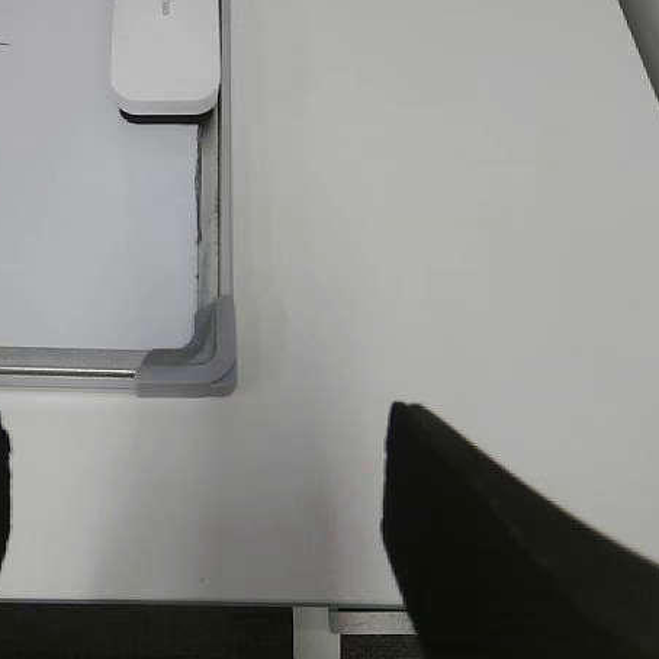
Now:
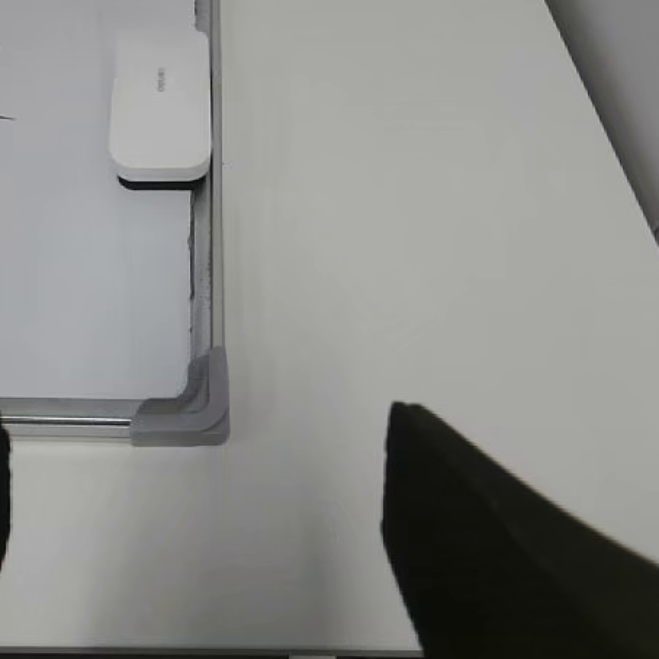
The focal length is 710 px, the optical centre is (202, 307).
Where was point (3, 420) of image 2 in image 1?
[4, 370]
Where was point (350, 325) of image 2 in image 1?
[363, 271]
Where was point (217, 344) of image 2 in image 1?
[224, 292]
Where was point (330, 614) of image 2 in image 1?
[336, 568]
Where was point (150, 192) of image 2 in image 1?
[154, 126]
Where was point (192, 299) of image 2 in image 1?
[198, 243]
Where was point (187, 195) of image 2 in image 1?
[194, 129]
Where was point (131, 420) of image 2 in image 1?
[135, 371]
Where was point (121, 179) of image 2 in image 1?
[123, 112]
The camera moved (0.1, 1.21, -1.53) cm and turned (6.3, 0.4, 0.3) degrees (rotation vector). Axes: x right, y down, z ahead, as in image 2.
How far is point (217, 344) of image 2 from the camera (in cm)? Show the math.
Match in image 1: (224, 292)
Lens distortion: small
Corrected for the turn = (224, 292) rotated by (-6.3, -0.4, -0.3) degrees = (219, 370)
Disparity in y = 370 - 344 = 26 px
Pixels from centre = 370 - 307 = 63 px
Depth = (focal length * move down - pixels from centre * move ahead) / disparity = (710 * 1.21 - 63 * (-1.53)) / 26 = (859.1 - (-96.39)) / 26 = 955.49 / 26 = 36.7 cm
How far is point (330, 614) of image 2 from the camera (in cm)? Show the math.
Match in image 1: (336, 568)
Lens distortion: small
Corrected for the turn = (336, 568) rotated by (-6.3, -0.4, -0.3) degrees = (339, 660)
Disparity in y = 660 - 614 = 46 px
Pixels from centre = 660 - 307 = 353 px
Depth = (focal length * move down - pixels from centre * move ahead) / disparity = (710 * 1.21 - 353 * (-1.53)) / 46 = (859.1 - (-540.09)) / 46 = 1399.19 / 46 = 30.4 cm
